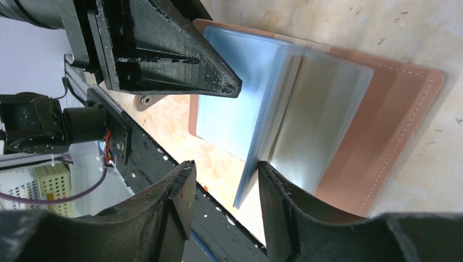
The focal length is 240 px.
Relative to the end effector, the tan cover at pixel <405, 84> falls on the right.
The depth at the tan cover at pixel <405, 84> is 124 millimetres.
